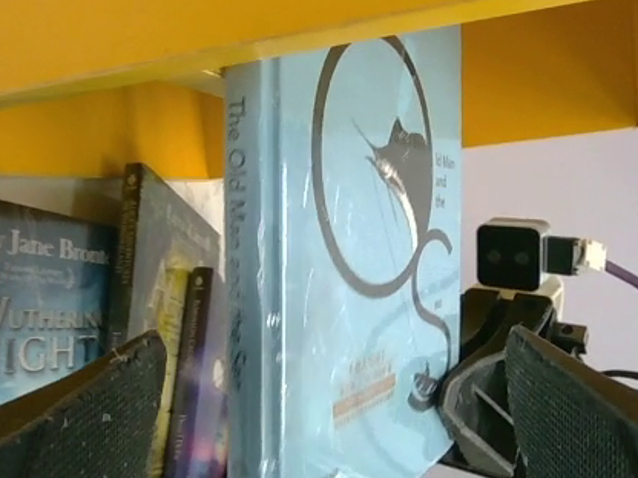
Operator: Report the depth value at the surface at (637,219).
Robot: ~748 millimeters.
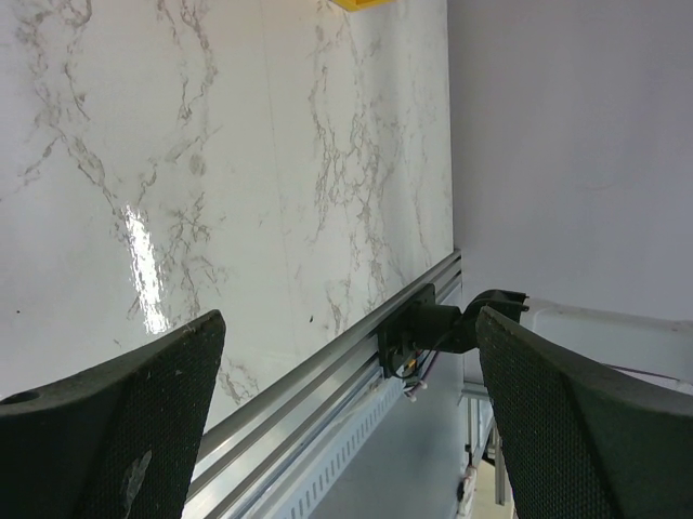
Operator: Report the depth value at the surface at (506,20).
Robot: ~709 millimeters.
